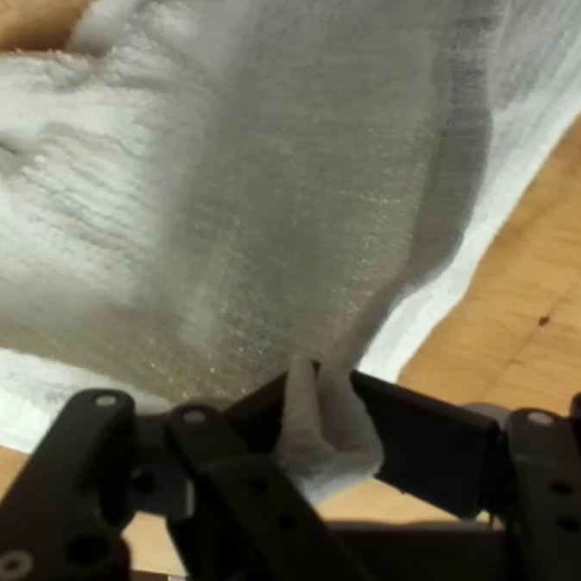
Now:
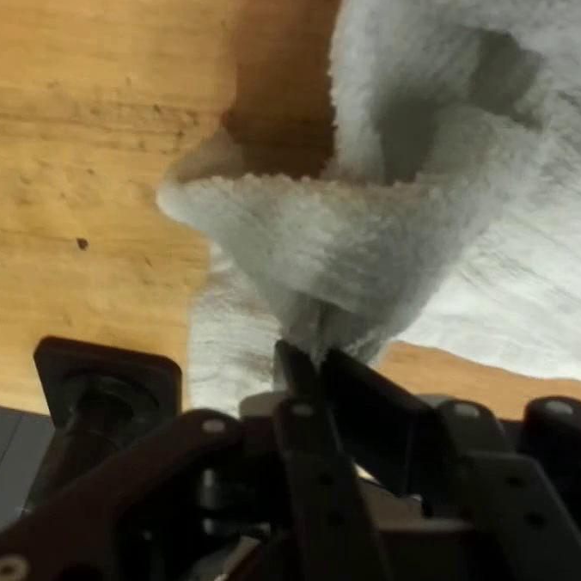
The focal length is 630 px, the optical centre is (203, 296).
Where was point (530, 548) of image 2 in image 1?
on the gripper
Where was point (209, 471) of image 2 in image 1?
on the gripper
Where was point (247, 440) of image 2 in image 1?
on the gripper
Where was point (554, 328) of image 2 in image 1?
hidden
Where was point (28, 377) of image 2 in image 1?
out of view
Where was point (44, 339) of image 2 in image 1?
out of view
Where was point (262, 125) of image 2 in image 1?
out of view
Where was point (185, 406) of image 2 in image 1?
out of view
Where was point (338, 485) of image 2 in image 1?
on the gripper
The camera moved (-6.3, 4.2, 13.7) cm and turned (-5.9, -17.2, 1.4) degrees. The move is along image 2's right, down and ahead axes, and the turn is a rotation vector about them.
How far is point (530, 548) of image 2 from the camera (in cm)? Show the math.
Match in image 1: it moves with the camera, so can't triangulate
Depth by eye ≈ 8.0 cm
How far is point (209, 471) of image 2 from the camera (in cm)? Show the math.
Match in image 1: it moves with the camera, so can't triangulate
Depth by eye ≈ 11.7 cm
